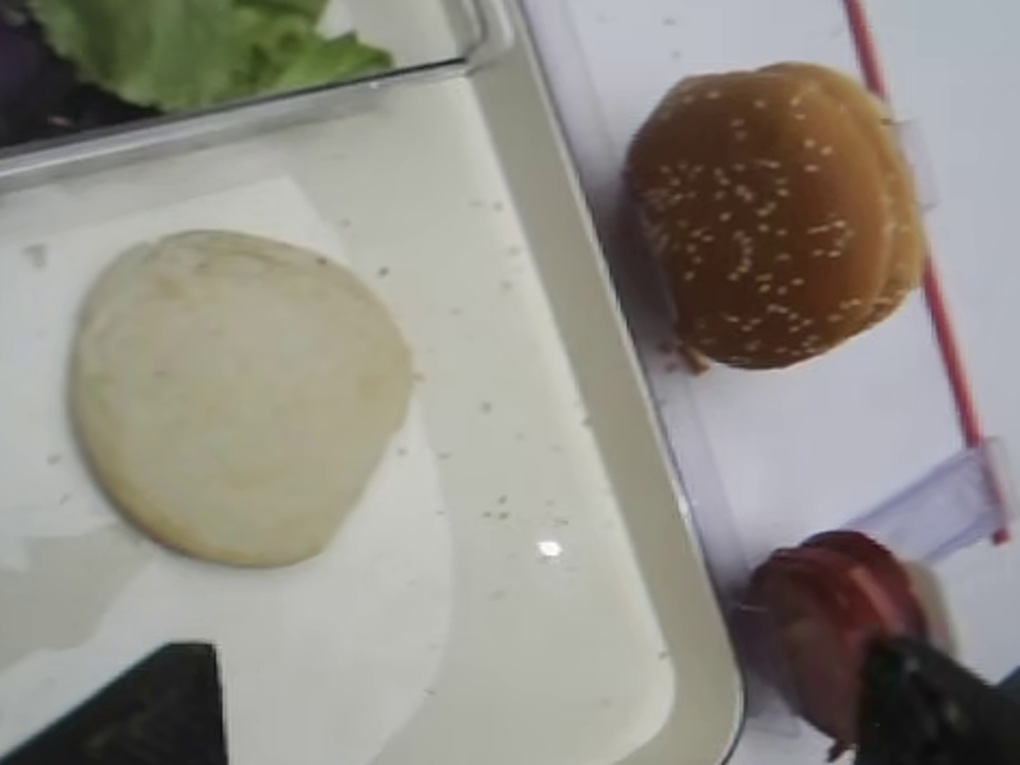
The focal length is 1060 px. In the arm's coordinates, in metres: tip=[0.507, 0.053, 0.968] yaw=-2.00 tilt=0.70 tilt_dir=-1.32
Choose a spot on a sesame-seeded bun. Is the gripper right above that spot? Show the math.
Sesame-seeded bun: at (766, 189)
Going straight down, the gripper lands at: (142, 606)
Gap right in the picture ≈ 0.145 m
Gap up in the picture ≈ 0.111 m
Picture right, in the arm's axes = (cos(yaw), sin(yaw)) = (cos(-2.00), sin(-2.00)) = (-0.416, -0.909)
Picture up, in the arm's axes = (-sin(yaw), cos(yaw)) = (0.909, -0.416)
Move = gap right × picture right + gap up × picture up = 0.145 × (-0.416, -0.909) + 0.111 × (0.909, -0.416) = (0.041, -0.178) m
New position = tip + move = (0.507, 0.053) + (0.041, -0.178) = (0.548, -0.125) m
Length of the move = √(0.041² + (-0.178)²) = 0.183 m
Lined up (within 0.02 m)? 0.183 ≥ 0.02, so no
